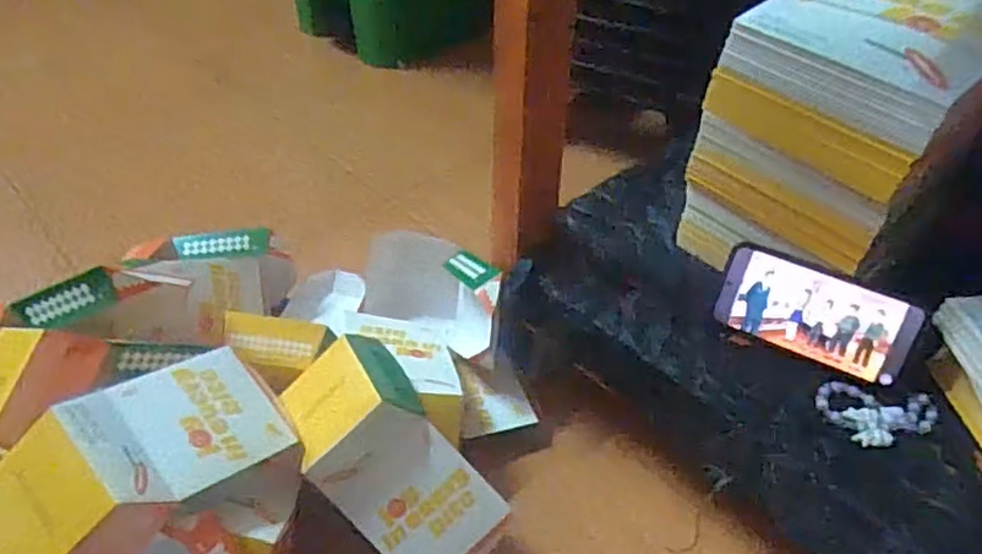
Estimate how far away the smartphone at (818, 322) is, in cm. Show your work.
Edges: (723, 272), (912, 346)
True size parallel to the image plane ≈ 17.3 cm
Size in the image = √((912 - 723)² + (346 - 272)²) = 203 px
Focal length ≈ 710 px
Depth = focal length × true size / size in the image = 710 × 17.3 / 203 = 60.5 cm
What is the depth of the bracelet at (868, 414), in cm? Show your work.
Edges: (814, 399), (938, 417)
True size parallel to the image plane ≈ 10.0 cm
Size in the image = √((938 - 814)² + (417 - 399)²) = 125 px
Depth = focal length × true size / size in the image = 710 × 10.0 / 125 = 56.8 cm
